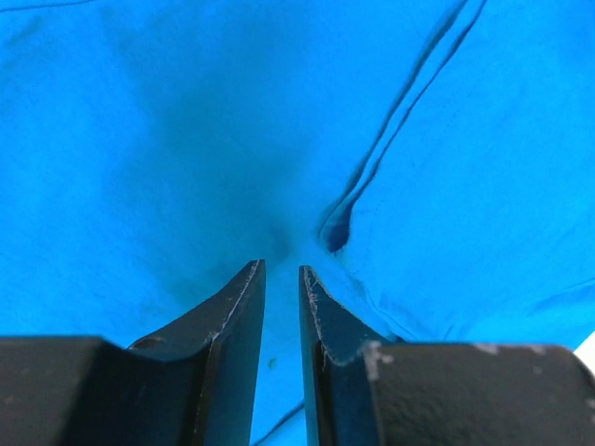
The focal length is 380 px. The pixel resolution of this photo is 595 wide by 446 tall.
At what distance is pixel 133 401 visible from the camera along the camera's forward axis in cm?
4.0

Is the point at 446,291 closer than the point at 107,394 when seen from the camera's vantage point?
No

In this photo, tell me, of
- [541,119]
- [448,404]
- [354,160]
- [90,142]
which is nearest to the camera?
[448,404]

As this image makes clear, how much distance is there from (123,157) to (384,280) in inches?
5.09

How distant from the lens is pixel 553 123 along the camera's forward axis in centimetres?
18.7

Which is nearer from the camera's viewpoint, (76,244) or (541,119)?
(76,244)

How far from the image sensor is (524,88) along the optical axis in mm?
175

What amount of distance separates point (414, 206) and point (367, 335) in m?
0.112

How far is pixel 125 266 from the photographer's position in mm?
147

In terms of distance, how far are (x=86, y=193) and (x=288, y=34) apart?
0.092m

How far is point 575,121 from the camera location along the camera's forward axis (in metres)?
0.190

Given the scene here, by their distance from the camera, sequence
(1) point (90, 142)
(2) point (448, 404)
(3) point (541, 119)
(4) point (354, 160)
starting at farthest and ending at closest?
(3) point (541, 119), (4) point (354, 160), (1) point (90, 142), (2) point (448, 404)

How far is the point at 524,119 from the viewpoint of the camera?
0.592ft

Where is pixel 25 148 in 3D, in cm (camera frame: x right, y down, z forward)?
(-9.0, -2.5, 12.3)

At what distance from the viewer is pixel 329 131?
154 millimetres

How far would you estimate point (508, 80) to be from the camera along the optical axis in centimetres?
17.1

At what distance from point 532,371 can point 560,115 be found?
0.200m

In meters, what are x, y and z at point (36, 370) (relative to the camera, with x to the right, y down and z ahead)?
(-0.022, 0.013, 0.032)

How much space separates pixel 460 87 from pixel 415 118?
0.95 inches

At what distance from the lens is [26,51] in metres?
0.116

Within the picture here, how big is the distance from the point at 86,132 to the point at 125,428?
0.116m

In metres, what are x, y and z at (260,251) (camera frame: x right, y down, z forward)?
(-0.016, 0.012, 0.163)
